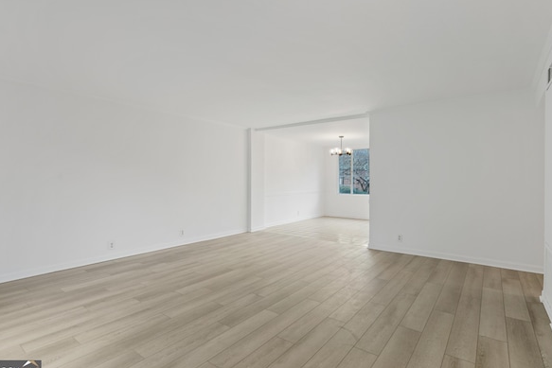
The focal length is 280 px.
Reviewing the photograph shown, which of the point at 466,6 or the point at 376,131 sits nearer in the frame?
the point at 466,6

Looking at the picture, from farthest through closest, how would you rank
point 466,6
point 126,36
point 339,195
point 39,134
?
1. point 339,195
2. point 39,134
3. point 126,36
4. point 466,6

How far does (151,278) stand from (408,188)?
420 cm

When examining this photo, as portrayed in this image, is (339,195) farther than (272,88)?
Yes

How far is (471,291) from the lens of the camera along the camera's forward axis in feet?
10.3

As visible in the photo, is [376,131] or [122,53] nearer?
[122,53]

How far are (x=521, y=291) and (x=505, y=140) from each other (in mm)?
2098

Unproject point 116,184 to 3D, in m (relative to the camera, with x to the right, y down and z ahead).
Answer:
(-2.60, 0.00, 4.65)

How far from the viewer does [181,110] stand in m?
5.12

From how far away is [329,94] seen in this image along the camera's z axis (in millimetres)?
4149

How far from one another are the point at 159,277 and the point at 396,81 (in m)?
4.04

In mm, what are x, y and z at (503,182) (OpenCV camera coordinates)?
(3292, -30, 3943)

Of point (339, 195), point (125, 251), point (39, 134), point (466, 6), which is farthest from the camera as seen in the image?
point (339, 195)

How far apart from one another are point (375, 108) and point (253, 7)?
3.44m

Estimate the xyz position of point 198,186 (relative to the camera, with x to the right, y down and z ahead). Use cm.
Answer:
(-161, 5, 585)

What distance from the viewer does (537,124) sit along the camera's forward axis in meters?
3.72

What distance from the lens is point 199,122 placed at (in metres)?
5.82

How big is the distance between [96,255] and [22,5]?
137 inches

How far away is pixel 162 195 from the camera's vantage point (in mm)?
5250

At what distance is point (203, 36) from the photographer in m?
2.52

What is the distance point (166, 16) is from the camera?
222 cm

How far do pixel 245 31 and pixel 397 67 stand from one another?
182 cm

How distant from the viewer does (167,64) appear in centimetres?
316
